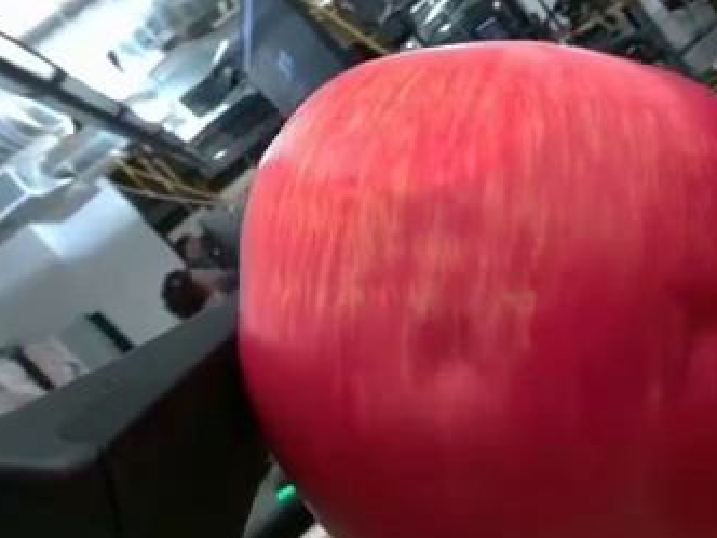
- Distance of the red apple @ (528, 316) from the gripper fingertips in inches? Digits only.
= 1.6
